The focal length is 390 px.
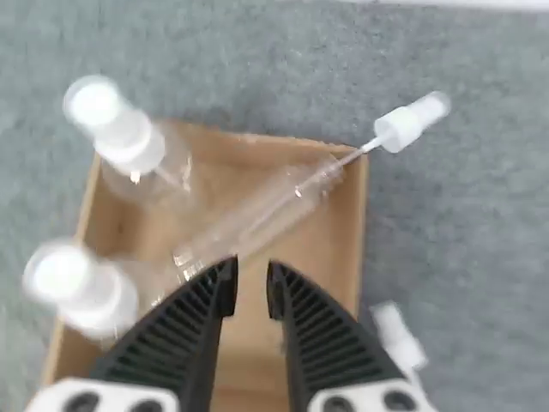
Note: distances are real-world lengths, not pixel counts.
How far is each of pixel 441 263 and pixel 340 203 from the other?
0.082 metres

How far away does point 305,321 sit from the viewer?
10.3cm

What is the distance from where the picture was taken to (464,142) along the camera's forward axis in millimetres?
301

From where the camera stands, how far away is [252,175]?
0.970ft

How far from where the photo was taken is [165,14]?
0.328 m

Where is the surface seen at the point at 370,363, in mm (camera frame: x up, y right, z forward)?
(-35, 20, 88)

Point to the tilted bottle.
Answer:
(274, 201)

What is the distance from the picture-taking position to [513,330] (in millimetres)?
264

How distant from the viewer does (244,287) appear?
27.5 cm

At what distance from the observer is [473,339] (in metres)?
0.262

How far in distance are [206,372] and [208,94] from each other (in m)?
0.255

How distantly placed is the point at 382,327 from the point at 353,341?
0.177 metres

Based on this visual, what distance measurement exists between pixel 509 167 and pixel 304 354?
27.6 cm

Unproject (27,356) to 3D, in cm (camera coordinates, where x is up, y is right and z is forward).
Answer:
(-10.3, -17.5, 26.6)

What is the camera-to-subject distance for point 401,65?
1.033 feet
